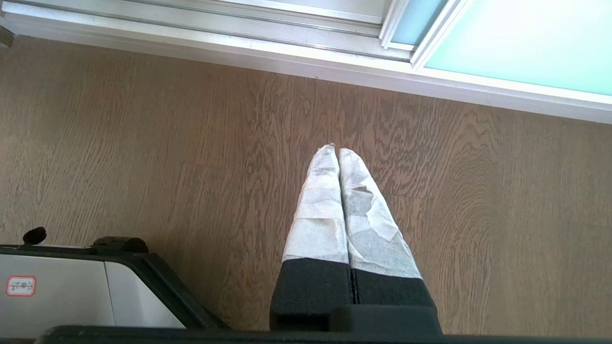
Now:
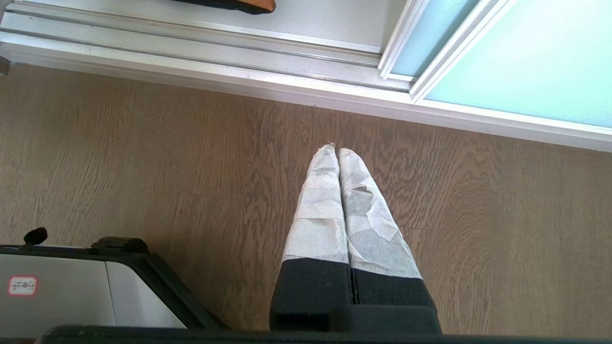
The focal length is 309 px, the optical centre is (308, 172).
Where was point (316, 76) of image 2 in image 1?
[318, 46]
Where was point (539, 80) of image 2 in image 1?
[538, 41]
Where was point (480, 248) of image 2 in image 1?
[480, 217]
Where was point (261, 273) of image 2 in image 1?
[263, 241]
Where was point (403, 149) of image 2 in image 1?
[404, 120]
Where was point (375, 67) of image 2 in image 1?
[376, 37]
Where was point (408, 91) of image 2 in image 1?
[409, 60]
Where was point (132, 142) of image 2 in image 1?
[135, 113]
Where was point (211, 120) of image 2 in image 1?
[214, 91]
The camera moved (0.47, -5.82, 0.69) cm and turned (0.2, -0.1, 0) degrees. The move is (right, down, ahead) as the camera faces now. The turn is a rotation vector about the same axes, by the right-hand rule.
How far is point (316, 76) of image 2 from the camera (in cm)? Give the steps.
Match in image 1: (318, 46)
Lens distortion: small
Without the rotation = (318, 46) rotated by (-0.2, 0.1, 0) degrees = (319, 47)
Disparity in y = 47 - 76 = -29 px
Pixels from centre = 47 - 172 = -125 px
Depth = (focal length * move down - pixels from centre * move ahead) / disparity = (309 * (-5.82) - (-125) * 0.69) / (-29) = (-1798.38 - (-86.25)) / (-29) = -1712.13 / (-29) = 59.0 cm
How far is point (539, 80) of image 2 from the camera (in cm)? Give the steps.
Match in image 1: (538, 41)
Lens distortion: small
Without the rotation = (538, 41) rotated by (-0.2, 0.1, 0) degrees = (538, 42)
Disparity in y = 42 - 80 = -38 px
Pixels from centre = 42 - 172 = -130 px
Depth = (focal length * move down - pixels from centre * move ahead) / disparity = (309 * (-5.82) - (-130) * 0.69) / (-38) = (-1798.38 - (-89.7)) / (-38) = -1708.68 / (-38) = 45.0 cm
